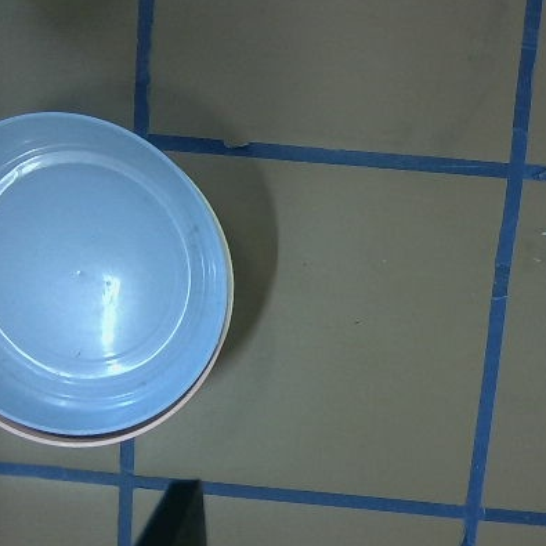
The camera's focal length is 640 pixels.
Q: For alignment with the blue plate at x=71, y=267, how should the TCP move across and up or down in its own frame? Measure in inches.
A: left: 7.8 / up: 0.9
Q: What's the forward offset of the blue plate at x=71, y=267 from the fingertips along the tool axis? Measure in inches. Number only.
A: 10.8
